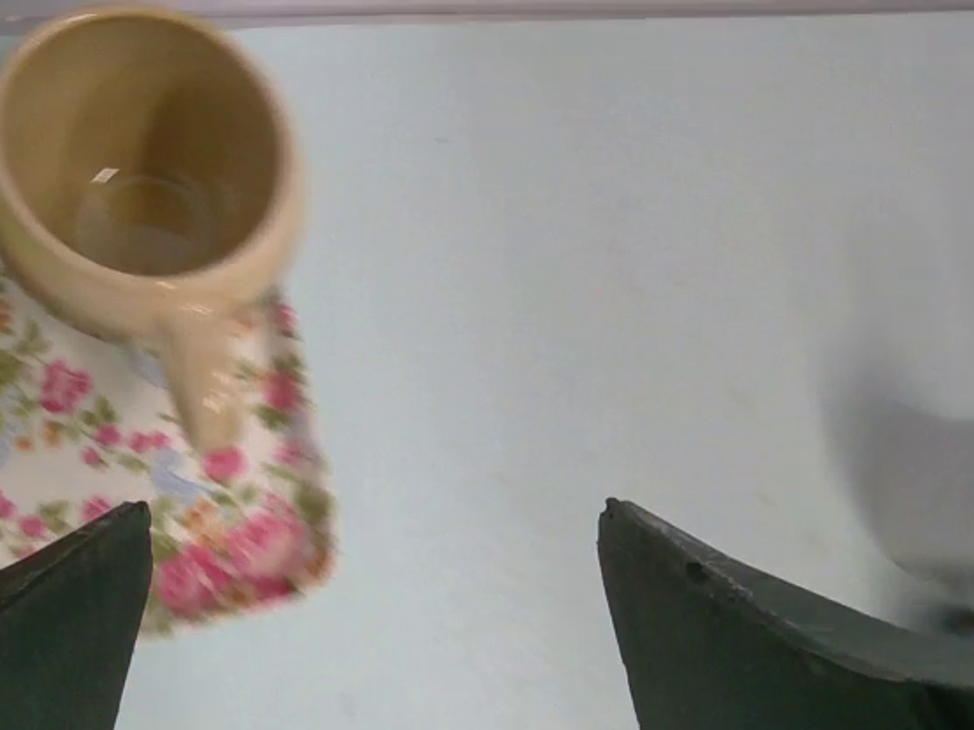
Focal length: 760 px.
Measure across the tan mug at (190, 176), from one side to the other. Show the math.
Physical span ≈ 9.3 cm
Edge pixels: (59, 315), (272, 90)
Span in the image = √((272 - 59)² + (315 - 90)²) = 310 px
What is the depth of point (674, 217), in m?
0.372
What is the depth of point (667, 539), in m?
0.117
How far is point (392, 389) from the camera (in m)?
0.326
